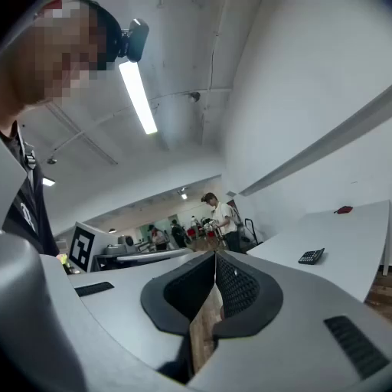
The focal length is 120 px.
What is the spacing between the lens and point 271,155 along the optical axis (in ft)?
3.777

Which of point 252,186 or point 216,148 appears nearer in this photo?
point 252,186

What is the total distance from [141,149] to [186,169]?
1.135 m

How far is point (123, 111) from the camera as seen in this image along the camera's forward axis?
1386mm

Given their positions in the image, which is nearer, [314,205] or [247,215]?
[314,205]

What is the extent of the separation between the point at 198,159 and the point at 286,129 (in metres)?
1.998

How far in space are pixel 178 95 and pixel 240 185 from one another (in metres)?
1.912

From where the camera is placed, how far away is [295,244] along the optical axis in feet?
2.021

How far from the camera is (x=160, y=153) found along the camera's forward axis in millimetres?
2611

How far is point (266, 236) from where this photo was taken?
2.031 metres

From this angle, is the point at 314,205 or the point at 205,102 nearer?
the point at 314,205

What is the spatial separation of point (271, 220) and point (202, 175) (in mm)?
1683

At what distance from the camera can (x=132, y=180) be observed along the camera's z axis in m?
2.478

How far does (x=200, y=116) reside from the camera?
6.250ft

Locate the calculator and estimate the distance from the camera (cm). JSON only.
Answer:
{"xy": [312, 257], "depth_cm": 37.0}

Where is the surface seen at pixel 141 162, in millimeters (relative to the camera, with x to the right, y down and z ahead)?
(-1263, -761, 2555)

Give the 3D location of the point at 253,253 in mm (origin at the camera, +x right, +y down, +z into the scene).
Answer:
(466, 479, 827)

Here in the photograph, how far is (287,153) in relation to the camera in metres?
0.907
